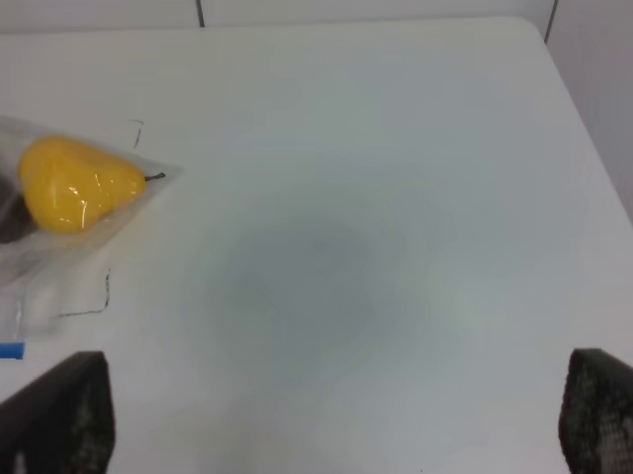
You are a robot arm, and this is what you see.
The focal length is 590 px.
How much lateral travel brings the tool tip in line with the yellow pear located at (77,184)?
left 188 millimetres
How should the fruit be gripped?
Gently, to avoid bruising it
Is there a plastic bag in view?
Yes, there is a clear plastic bag at the left.
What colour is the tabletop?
White
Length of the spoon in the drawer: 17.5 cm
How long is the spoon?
The spoon is 17.5 cm long.
